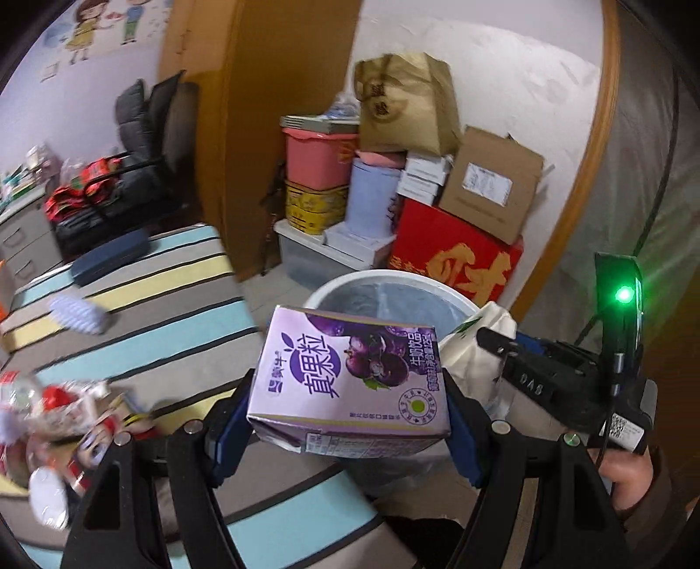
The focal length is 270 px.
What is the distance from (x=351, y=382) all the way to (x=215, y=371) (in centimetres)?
17.4

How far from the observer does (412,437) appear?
0.256 feet

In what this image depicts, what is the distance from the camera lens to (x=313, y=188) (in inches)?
33.25

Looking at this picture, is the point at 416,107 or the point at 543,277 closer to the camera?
the point at 416,107

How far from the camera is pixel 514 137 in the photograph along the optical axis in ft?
1.957

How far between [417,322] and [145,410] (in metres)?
0.344

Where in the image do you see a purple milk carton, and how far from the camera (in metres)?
(350,385), 0.086 metres

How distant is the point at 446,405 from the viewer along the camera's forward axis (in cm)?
8.7

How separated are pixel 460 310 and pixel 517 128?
713 millimetres

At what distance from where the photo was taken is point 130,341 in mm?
210

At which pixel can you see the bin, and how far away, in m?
[385, 285], 0.349 m

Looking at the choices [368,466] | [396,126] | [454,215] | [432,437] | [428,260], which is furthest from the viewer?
[428,260]

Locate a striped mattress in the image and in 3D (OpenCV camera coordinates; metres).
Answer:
(166, 307), at (-0.201, 0.005, 0.254)

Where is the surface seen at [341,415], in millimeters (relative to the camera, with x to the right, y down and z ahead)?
(-1, 35, 79)

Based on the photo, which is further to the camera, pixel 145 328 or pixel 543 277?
pixel 543 277

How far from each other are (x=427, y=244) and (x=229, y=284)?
653 mm

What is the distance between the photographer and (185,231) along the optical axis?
0.374 m

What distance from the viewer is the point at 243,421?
80 mm

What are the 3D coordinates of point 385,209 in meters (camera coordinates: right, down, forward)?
(0.130, -0.300, 0.834)

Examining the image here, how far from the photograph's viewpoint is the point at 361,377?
8.8 centimetres
